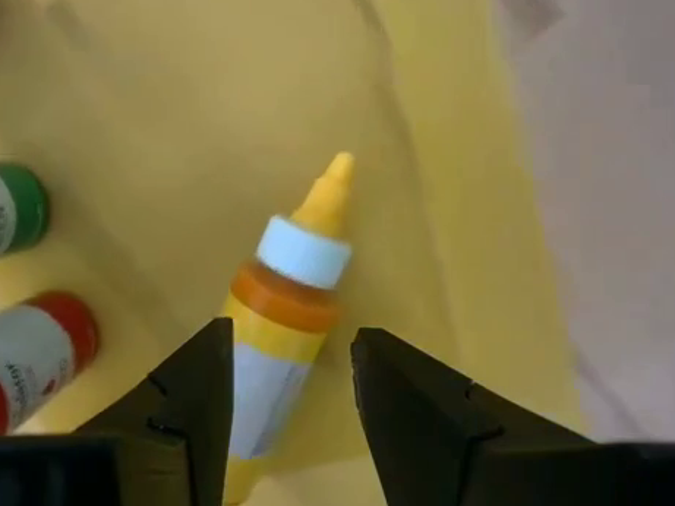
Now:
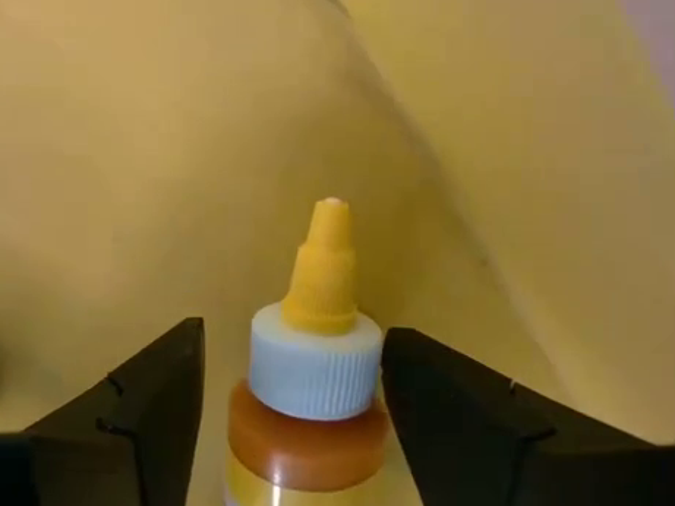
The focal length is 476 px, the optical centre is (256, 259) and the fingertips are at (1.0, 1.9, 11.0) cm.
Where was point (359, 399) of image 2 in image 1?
[329, 278]
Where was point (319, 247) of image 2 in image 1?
[330, 181]
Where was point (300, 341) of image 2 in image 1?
[300, 233]
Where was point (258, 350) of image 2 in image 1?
[270, 232]
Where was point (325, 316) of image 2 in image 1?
[320, 227]
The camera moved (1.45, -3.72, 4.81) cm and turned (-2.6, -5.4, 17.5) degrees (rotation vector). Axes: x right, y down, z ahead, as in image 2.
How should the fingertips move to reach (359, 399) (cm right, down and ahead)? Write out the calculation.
Match in image 1: (329, 278)
Lens distortion: small
With the camera's turn undone = (329, 278) rotated by (2.6, 5.4, -17.5) degrees = (374, 227)
Parallax in y = 227 - 399 = -172 px
Pixels from centre = 227 - 259 = -32 px
Depth = (focal length × move down - pixels from centre × move ahead) / parallax = (476 × (-3.72) - (-32) × 4.81) / (-172) = (-1770.72 - (-153.92)) / (-172) = -1616.8 / (-172) = 9.4 cm
Right of the camera = (x - centre x) × depth / focal length = (359 - 256) × 9.4 / 476 = 2.0 cm
Down from the camera = (y - centre y) × depth / focal length = (399 - 259) × 9.4 / 476 = 2.8 cm
Offset = (right, down, depth) - fingertips = (2.0, 2.8, 9.4) - (1.0, 1.9, 11.0) = (1.0, 0.9, -1.6) cm
If I closed now, would that point be between the fingertips? yes
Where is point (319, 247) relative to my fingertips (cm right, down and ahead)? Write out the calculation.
Match in image 1: (330, 181)
Lens distortion: small
With the camera's turn undone = (330, 181) rotated by (2.6, 5.4, -17.5) degrees = (346, 131)
Parallax in y = 131 - 247 = -116 px
Pixels from centre = 131 - 259 = -128 px
Depth = (focal length × move down - pixels from centre × move ahead) / parallax = (476 × (-3.72) - (-128) × 4.81) / (-116) = (-1770.72 - (-615.68)) / (-116) = -1155.04 / (-116) = 10.0 cm
Right of the camera = (x - centre x) × depth / focal length = (319 - 256) × 10.0 / 476 = 1.3 cm
Down from the camera = (y - centre y) × depth / focal length = (247 - 259) × 10.0 / 476 = -0.3 cm
Offset = (right, down, depth) - fingertips = (1.3, -0.3, 10.0) - (1.0, 1.9, 11.0) = (0.3, -2.2, -1.0) cm
If I closed now, would that point be between the fingertips? no
